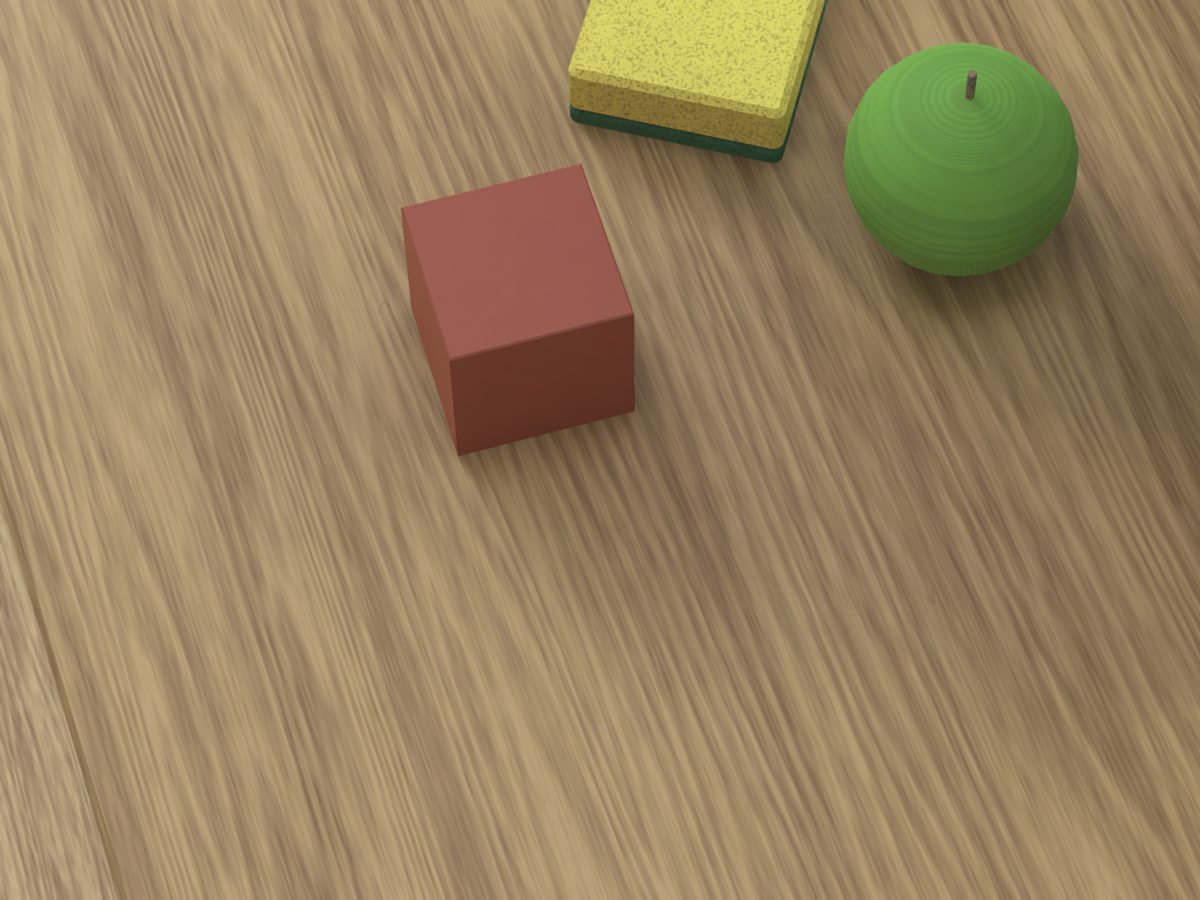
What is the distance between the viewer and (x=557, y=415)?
3.092 feet

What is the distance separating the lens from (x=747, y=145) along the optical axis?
0.990m

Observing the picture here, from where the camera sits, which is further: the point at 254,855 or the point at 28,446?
the point at 28,446

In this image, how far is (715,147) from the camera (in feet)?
3.259

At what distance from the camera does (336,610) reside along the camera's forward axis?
0.923 m

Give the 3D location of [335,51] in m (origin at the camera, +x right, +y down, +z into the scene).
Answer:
(-0.077, -0.116, 1.016)

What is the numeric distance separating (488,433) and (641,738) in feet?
0.316

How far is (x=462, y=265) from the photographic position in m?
0.918

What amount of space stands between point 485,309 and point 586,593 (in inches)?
3.17

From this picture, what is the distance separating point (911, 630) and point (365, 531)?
148 mm

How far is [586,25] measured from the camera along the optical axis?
0.990 m

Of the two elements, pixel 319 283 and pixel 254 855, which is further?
pixel 319 283

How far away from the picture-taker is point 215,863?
887 millimetres

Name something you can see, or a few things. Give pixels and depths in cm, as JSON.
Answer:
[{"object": "cube", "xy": [520, 309], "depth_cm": 91.1}]

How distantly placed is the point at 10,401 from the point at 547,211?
0.159 meters

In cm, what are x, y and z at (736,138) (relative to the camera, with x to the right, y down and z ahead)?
(3.9, -8.8, 98.7)

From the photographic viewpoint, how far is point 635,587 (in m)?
0.926
